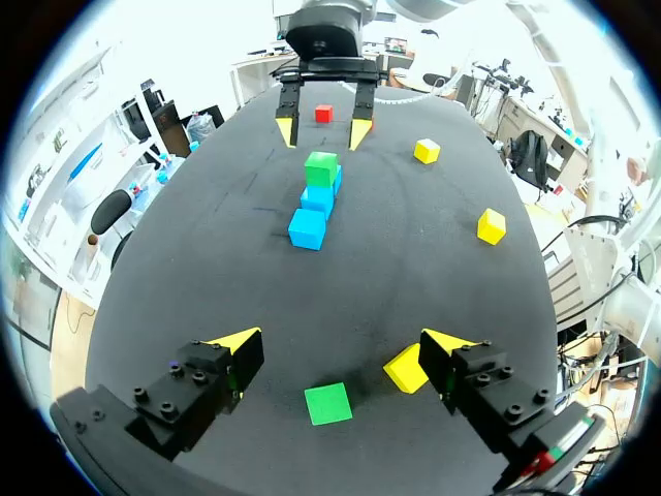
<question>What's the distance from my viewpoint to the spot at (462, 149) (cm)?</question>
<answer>Looks like 36.3 centimetres.</answer>
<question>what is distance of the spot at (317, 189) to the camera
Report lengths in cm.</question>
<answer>About 24.2 centimetres from the camera.</answer>
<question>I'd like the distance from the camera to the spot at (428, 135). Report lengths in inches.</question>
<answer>Maybe 15.0 inches.</answer>
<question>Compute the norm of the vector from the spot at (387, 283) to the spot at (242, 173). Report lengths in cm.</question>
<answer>That's roughly 27.9 centimetres.</answer>
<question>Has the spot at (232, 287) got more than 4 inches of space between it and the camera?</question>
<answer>Yes</answer>
